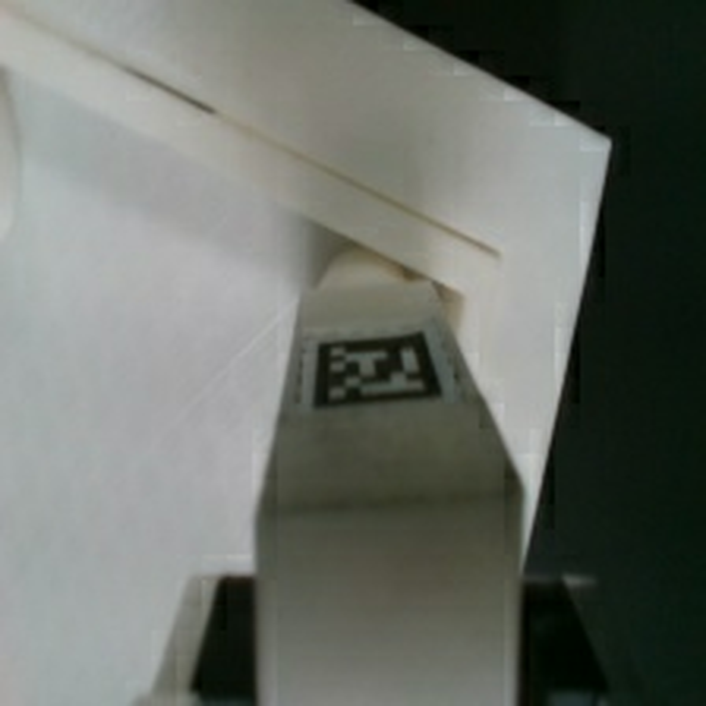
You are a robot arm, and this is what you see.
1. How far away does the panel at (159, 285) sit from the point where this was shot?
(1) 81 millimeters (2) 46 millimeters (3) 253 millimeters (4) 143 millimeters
(4) 143 millimeters
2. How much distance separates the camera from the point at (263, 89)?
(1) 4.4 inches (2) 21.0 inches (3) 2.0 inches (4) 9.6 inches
(1) 4.4 inches
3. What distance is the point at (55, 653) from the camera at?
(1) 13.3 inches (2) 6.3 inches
(2) 6.3 inches
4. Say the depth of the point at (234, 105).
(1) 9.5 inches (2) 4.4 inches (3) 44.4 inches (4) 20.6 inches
(2) 4.4 inches
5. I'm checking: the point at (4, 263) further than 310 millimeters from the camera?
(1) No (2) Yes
(1) No
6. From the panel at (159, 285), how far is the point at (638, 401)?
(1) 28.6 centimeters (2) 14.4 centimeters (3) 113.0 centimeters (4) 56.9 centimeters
(2) 14.4 centimeters
